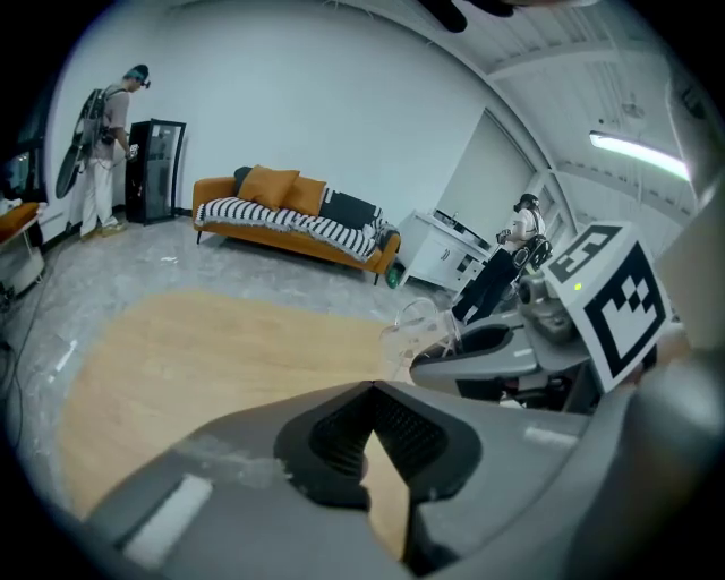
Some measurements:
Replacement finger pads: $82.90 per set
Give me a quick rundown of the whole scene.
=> A wrist-style fisheye view looks over a light wood surface into a white-walled room with an orange sofa, a dark cabinet and a white cabinet. Two people wearing headgear and backpack-like gear stand at the left and right. A second gripper with black-and-white square markers is on the right, near a clear plastic-looking item.
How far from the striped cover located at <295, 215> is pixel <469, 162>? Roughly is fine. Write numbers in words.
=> two hundred seventeen centimetres
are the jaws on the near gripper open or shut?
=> They look closed, with the tips meeting.
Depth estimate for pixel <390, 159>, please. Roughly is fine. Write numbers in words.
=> one hundred forty-nine centimetres
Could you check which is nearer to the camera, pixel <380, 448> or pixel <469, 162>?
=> pixel <380, 448>
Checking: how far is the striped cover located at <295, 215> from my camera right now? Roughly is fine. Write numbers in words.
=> one hundred twenty-seven centimetres
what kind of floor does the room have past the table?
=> It's a shiny grey floor with a marbled look.
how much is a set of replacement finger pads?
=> A set costs $82.90.
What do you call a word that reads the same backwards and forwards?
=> It's called a palindrome.
